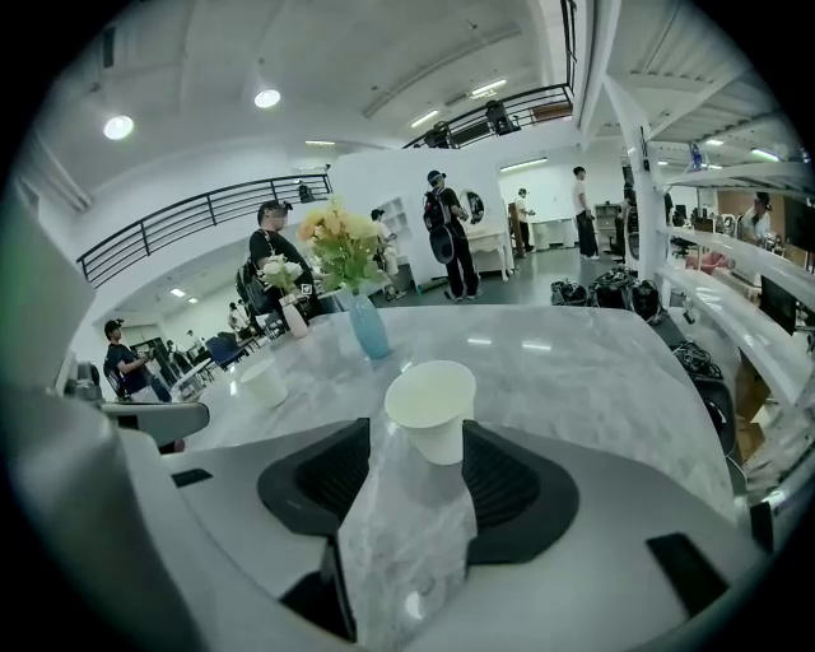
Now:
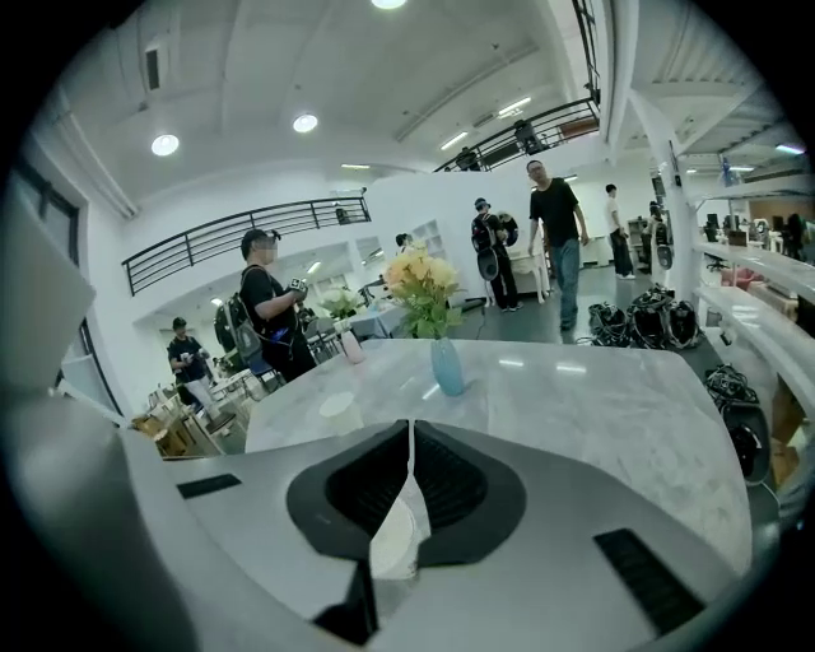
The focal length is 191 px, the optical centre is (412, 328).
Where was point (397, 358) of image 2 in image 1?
[341, 331]
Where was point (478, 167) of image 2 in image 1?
[447, 145]
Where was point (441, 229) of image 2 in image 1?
[405, 207]
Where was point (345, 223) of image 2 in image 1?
[307, 201]
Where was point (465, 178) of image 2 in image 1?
[433, 155]
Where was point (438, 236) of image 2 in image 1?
[403, 213]
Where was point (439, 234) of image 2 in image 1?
[404, 212]
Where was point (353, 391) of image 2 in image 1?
[289, 364]
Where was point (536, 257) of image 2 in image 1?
[501, 236]
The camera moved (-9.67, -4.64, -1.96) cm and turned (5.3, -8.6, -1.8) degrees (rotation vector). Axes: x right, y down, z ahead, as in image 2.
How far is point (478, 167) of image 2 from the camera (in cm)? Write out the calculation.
Same point in image 1: (447, 145)
Lens distortion: too large to triangulate
Depth by eye ≈ 380.0 cm
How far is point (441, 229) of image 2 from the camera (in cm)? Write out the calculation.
Same point in image 1: (405, 207)
Lens distortion: too large to triangulate
Depth by eye ≈ 352.3 cm
